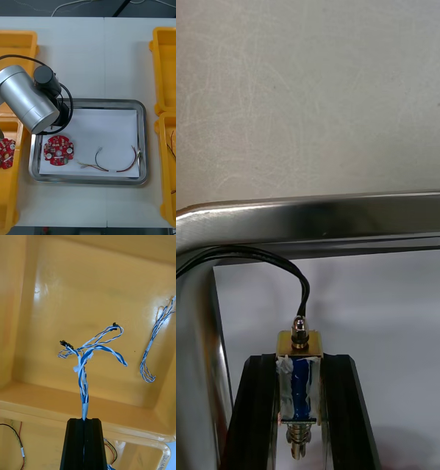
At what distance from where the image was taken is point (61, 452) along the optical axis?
0.33 m

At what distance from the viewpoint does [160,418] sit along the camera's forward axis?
0.900ft

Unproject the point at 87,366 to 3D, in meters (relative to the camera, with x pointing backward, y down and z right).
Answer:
(-0.282, 0.026, 0.004)

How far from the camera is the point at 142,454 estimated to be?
0.978 ft

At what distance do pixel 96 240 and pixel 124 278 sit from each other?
0.249 feet

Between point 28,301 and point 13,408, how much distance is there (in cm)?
18.5

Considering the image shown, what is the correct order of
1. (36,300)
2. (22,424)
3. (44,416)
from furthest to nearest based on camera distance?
(22,424), (36,300), (44,416)

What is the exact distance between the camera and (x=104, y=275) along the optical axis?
0.812ft

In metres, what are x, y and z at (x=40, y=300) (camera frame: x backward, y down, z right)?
(-0.258, -0.093, -0.079)

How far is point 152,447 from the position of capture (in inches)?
9.64

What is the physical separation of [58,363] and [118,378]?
0.12 metres

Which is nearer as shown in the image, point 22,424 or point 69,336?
point 69,336

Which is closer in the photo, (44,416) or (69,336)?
(44,416)

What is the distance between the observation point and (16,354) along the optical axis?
28.0 centimetres

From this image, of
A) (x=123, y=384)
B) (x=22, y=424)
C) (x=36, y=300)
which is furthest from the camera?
(x=22, y=424)

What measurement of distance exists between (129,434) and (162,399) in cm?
10.3

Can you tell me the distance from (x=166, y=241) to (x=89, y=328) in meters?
0.18

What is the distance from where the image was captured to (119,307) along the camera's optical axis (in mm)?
258

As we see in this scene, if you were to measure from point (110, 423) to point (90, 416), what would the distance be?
35mm

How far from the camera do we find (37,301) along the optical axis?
25.9cm

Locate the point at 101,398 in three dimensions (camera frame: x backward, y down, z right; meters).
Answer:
(-0.297, 0.094, 0.033)

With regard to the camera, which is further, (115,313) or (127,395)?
(127,395)

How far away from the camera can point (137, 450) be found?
316 mm
